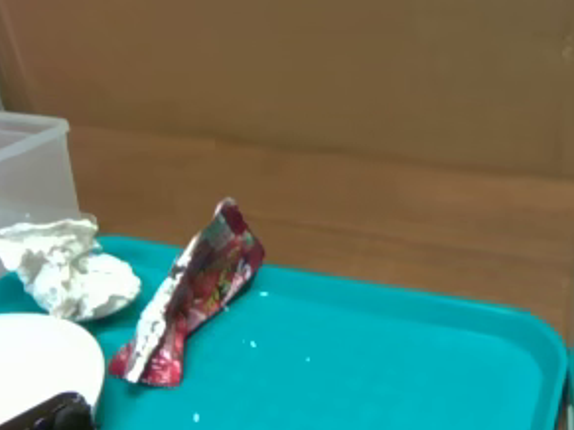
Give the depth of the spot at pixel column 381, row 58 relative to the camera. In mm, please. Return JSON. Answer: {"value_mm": 647}
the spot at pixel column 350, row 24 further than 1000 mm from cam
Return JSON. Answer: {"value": false}
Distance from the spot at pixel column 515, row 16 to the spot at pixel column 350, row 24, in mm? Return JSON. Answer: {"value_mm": 173}
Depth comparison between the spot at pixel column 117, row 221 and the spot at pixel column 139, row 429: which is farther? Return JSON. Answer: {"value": "spot at pixel column 117, row 221"}
